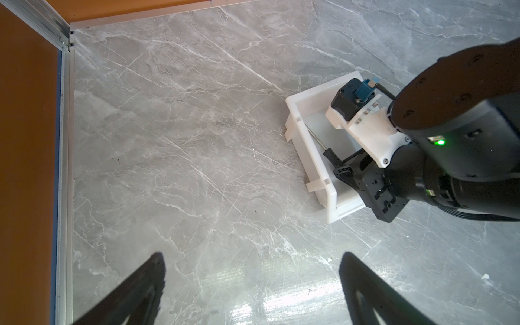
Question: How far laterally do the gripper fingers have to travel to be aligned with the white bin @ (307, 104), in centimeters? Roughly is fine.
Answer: Right by 8 cm.

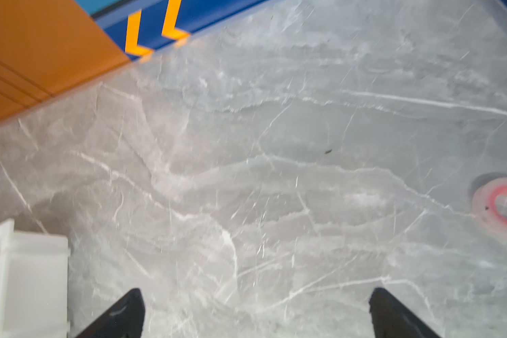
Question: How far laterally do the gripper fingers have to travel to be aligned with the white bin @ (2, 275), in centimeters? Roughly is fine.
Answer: Left by 29 cm.

